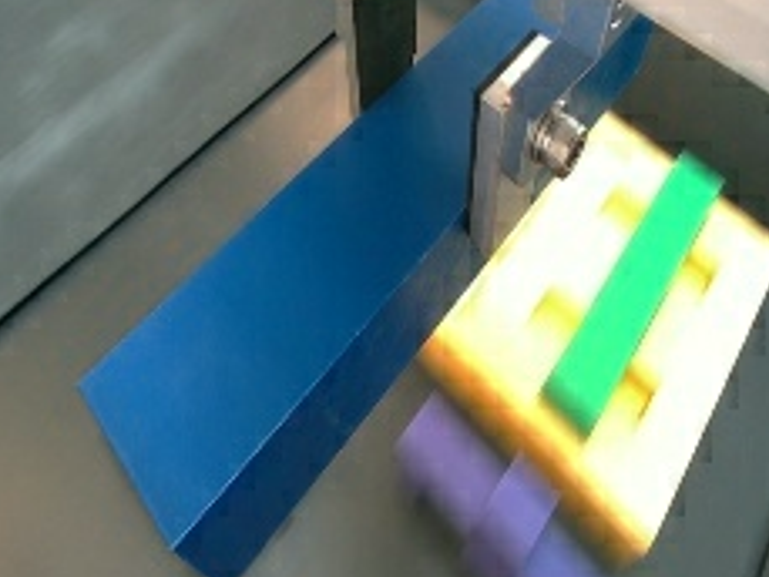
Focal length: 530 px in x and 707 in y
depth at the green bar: 34.6 cm
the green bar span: 20.3 cm
